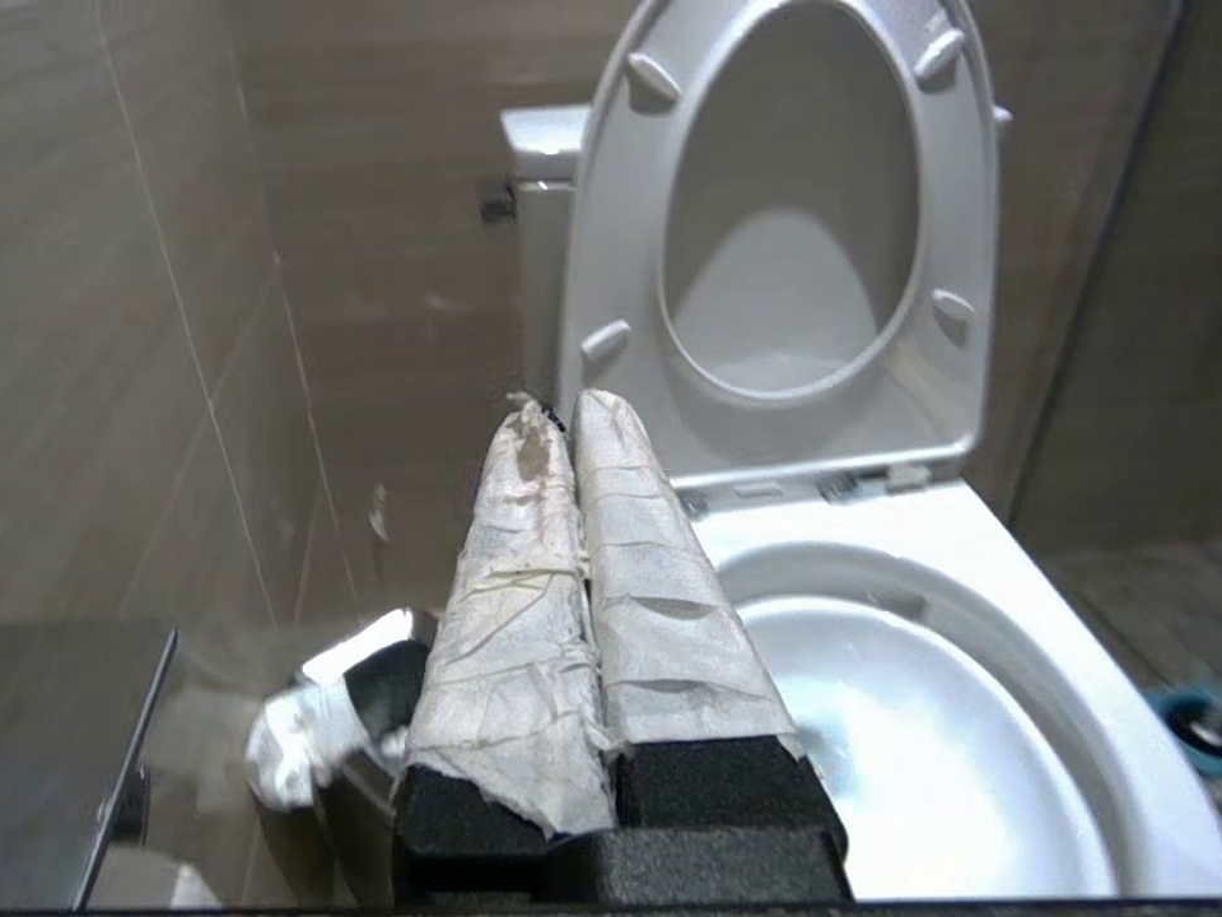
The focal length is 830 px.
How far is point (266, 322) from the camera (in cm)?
88.9
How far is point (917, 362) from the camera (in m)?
0.727
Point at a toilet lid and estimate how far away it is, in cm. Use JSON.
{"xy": [783, 256], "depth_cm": 70.6}
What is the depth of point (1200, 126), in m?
0.912
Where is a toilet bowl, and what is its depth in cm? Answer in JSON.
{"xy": [755, 201], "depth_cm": 68.1}
